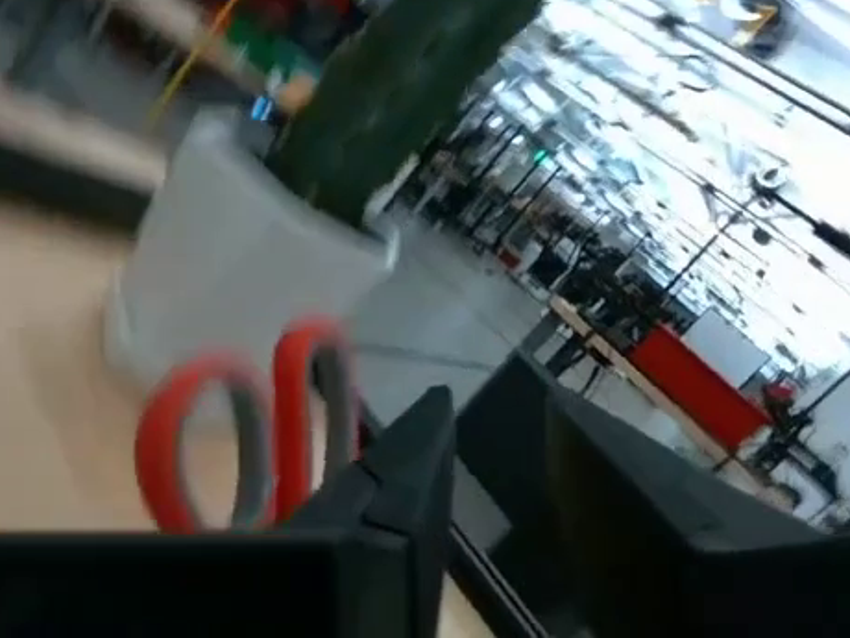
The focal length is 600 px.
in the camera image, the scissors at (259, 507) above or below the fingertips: below
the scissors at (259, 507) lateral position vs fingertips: 0.06 meters to the left
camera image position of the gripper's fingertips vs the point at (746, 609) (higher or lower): higher
